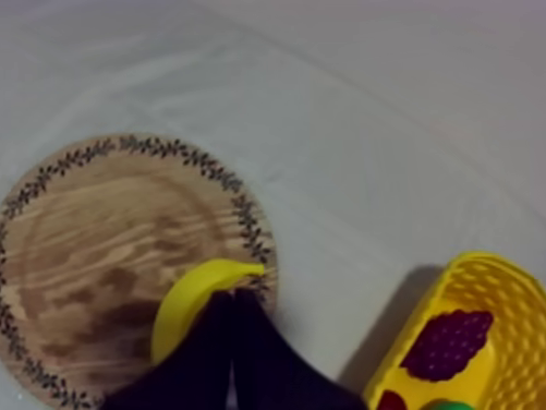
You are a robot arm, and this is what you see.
what depth is the spot at pixel x=193, y=291 at
A: 23.4 cm B: 35.8 cm
B
What depth does the camera see the spot at pixel x=373, y=86 at?
A: 103.9 cm B: 28.7 cm C: 54.6 cm D: 15.1 cm
C
What's nearer the camera in this picture, the spot at pixel x=486, y=112 or the spot at pixel x=358, y=312?
A: the spot at pixel x=358, y=312 B: the spot at pixel x=486, y=112
A
Is the spot at pixel x=296, y=209 nearer the camera than the spot at pixel x=322, y=28, or is it the reverse?
A: the spot at pixel x=296, y=209 B: the spot at pixel x=322, y=28
A
depth from camera for the spot at pixel x=439, y=136
A: 100.1 cm B: 53.4 cm
B
How long would a straight line from the spot at pixel x=358, y=312 to the spot at pixel x=296, y=209 be?
A: 47.5 cm B: 12.5 cm C: 30.4 cm D: 19.5 cm
B
